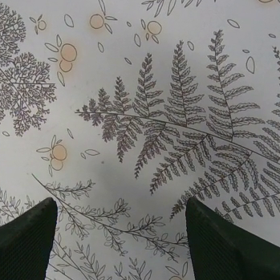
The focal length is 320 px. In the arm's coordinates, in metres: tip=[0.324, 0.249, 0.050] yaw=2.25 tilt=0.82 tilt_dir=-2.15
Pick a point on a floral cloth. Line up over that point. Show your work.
Floral cloth: at (123, 73)
Going straight down, the gripper lands at: (140, 191)
Error right in the picture ≈ -0.010 m
Error up in the picture ≈ 0.067 m
Picture right, in the arm's axes = (cos(yaw), sin(yaw)) = (cos(2.25), sin(2.25)) = (-0.628, 0.778)
Picture up, in the arm's axes = (-sin(yaw), cos(yaw)) = (-0.778, -0.628)
Move = error right · picture right + error up · picture up = -0.010 · (-0.628, 0.778) + 0.067 · (-0.778, -0.628) = (-0.046, -0.050) m
Target = tip + move = (0.324, 0.249) + (-0.046, -0.050) = (0.278, 0.199) m
Length of the move = √((-0.046)² + (-0.050)²) = 0.068 m
Lined up already (within 0.02 m)? 0.068 ≥ 0.02, so no
